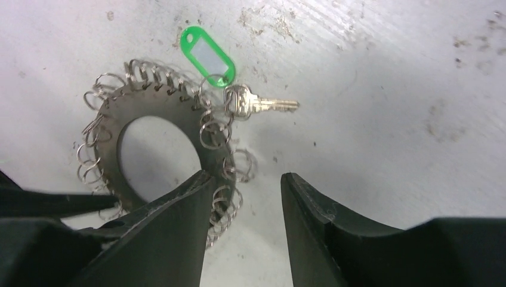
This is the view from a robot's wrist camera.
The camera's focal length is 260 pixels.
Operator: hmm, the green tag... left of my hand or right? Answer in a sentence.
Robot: In this image, the green tag sits on the gripper's left.
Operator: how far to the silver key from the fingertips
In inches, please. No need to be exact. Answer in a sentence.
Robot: The straight-line distance between the gripper tips and the silver key is 2in.
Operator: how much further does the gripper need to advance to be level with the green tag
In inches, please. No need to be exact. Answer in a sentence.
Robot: The remaining forward travel before the fingers are even with the green tag is 3in.
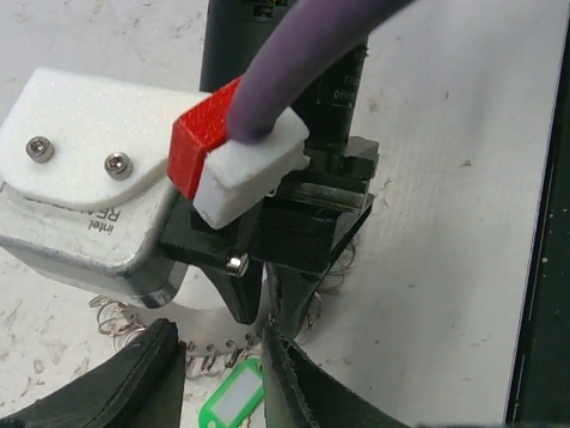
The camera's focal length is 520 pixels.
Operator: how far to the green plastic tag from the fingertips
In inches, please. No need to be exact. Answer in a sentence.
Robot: The straight-line distance between the gripper tips and the green plastic tag is 5in.
